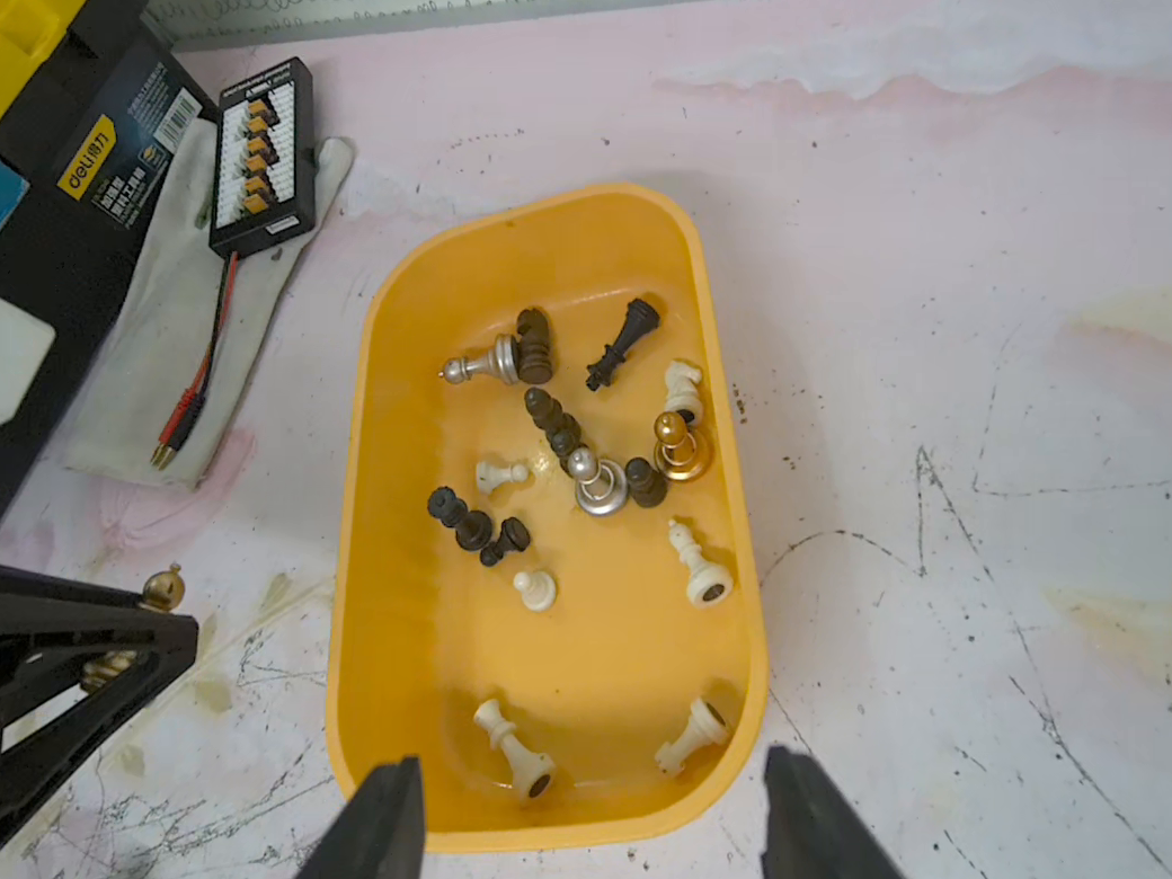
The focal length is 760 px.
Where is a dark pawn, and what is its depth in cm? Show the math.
Location: (640, 314)
Opposite edges: (587, 383), (650, 305)
Size in pixels = sqrt((650 - 587)^2 + (383 - 305)^2) = 100 px
True size: about 4.7 cm
Distance = focal length * true size / size in pixels = 760 * 4.7 / 100 = 35.7 cm
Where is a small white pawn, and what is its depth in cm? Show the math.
Location: (527, 765)
Opposite edges: (476, 711), (546, 789)
Size in pixels = sqrt((546 - 476)^2 + (789 - 711)^2) = 105 px
True size: about 4.1 cm
Distance = focal length * true size / size in pixels = 760 * 4.1 / 105 = 29.7 cm
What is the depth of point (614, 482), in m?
0.34
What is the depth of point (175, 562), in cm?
42.2
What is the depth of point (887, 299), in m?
0.35
